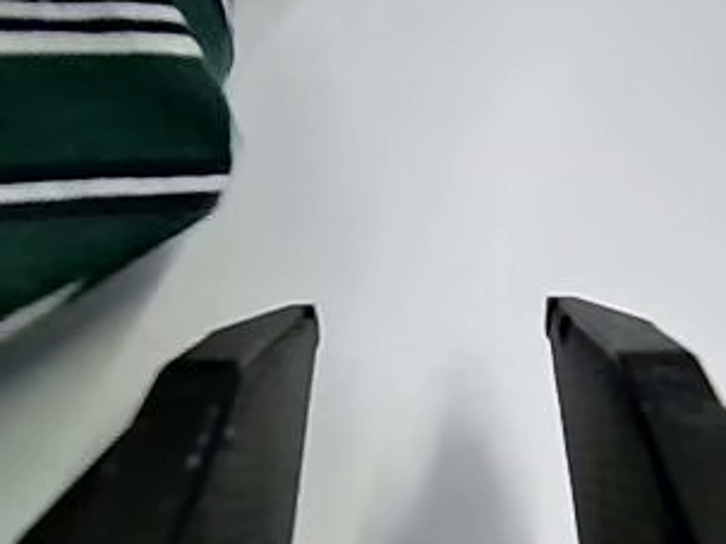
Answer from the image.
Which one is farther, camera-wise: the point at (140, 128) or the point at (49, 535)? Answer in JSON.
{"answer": "point at (140, 128)"}
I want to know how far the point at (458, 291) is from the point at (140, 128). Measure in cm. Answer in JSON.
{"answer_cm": 7.0}
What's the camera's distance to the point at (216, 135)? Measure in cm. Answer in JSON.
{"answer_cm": 11.1}
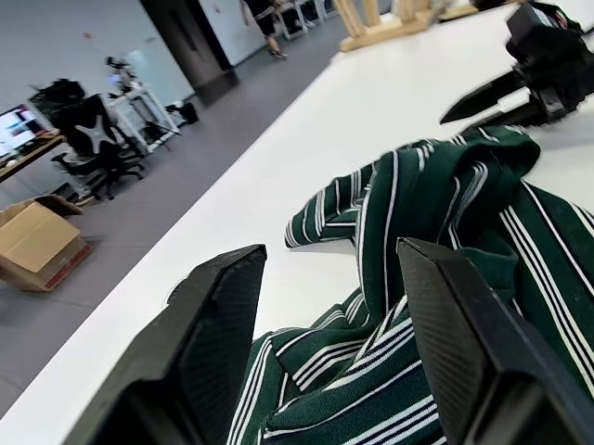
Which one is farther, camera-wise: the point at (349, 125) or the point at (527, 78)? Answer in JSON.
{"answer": "point at (349, 125)"}
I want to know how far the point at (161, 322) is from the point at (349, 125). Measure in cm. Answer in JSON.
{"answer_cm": 46.9}
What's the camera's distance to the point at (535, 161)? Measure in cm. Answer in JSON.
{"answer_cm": 23.7}
